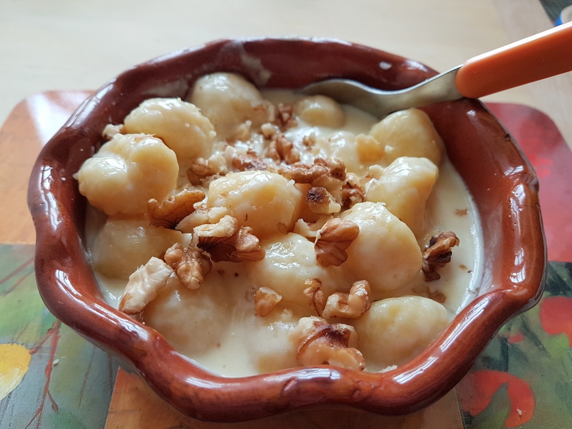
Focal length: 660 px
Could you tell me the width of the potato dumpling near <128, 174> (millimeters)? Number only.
35
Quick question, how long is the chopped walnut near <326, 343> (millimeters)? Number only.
22
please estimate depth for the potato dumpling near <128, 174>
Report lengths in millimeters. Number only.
225
